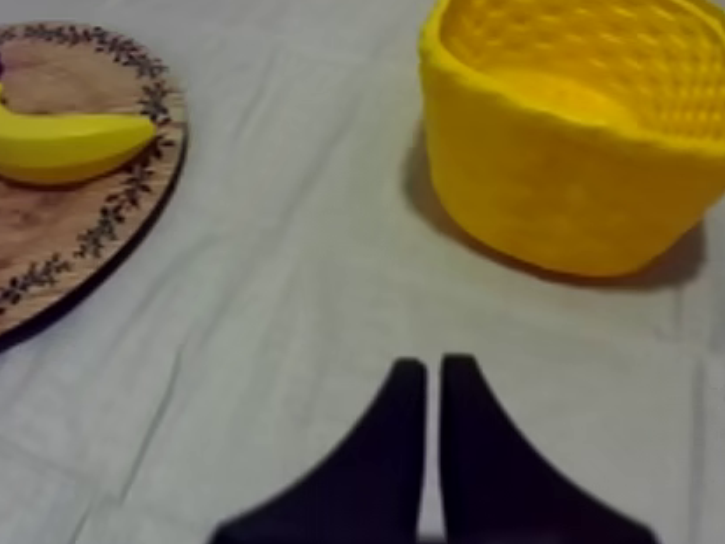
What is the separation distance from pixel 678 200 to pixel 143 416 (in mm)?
260

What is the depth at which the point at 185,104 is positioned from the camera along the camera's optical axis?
420 millimetres

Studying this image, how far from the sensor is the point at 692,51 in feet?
1.303

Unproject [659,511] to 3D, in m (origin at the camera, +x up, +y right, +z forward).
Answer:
(-0.108, 0.129, 0.269)

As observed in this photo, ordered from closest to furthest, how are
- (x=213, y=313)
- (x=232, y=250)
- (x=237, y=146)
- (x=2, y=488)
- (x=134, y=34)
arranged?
(x=2, y=488), (x=213, y=313), (x=232, y=250), (x=237, y=146), (x=134, y=34)

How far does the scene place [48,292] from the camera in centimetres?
30.3

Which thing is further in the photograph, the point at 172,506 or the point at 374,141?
the point at 374,141

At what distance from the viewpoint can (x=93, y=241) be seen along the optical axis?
32.7 cm

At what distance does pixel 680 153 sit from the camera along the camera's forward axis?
10.42 inches

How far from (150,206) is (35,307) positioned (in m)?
0.083

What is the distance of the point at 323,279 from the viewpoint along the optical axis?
33.8 cm

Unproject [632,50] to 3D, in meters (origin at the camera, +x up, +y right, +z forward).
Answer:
(0.156, 0.186, 0.432)

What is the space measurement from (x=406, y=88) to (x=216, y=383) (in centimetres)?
25.0

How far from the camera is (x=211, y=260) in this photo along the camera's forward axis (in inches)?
13.38

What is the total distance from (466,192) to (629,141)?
92 millimetres

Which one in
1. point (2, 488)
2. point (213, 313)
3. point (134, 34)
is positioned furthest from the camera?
point (134, 34)

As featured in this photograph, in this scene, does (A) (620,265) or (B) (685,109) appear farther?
(B) (685,109)

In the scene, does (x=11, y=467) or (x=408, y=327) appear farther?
(x=408, y=327)

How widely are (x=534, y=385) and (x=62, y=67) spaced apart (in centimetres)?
37.1

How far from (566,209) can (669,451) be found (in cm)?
12.6

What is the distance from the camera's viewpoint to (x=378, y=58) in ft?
1.545

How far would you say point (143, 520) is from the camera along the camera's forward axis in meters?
0.250

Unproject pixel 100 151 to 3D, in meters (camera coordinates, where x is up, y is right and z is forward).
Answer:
(0.063, -0.143, 0.346)
